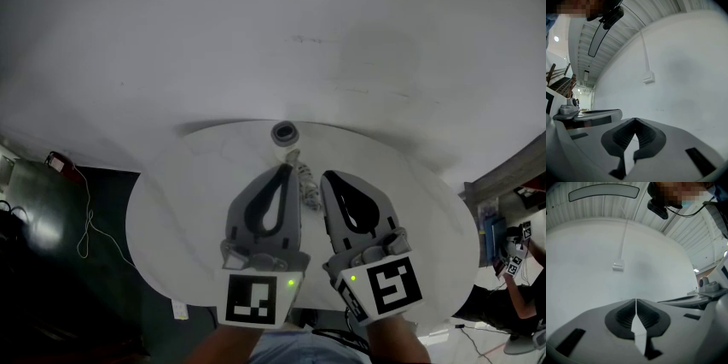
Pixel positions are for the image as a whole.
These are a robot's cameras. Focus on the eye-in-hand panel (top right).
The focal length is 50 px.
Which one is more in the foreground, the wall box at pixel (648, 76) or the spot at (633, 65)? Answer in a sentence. Pretty sure it's the wall box at pixel (648, 76).
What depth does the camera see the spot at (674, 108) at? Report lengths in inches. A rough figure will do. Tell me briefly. Estimated at 12 in.
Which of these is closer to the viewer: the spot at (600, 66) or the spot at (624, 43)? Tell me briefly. The spot at (624, 43), I think.
